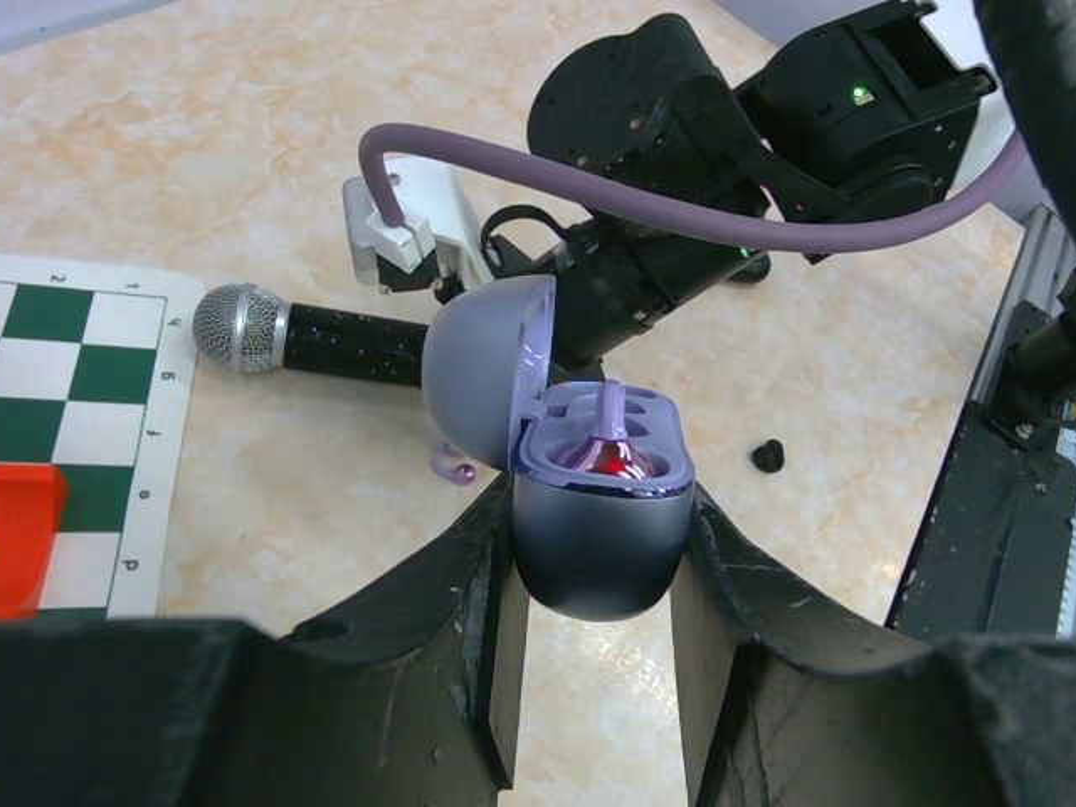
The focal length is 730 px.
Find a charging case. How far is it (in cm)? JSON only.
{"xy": [597, 525], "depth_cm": 9.9}
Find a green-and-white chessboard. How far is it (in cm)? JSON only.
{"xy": [32, 348], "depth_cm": 39.1}
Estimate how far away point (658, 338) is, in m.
0.55
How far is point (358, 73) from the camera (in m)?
0.59
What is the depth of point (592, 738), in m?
0.39
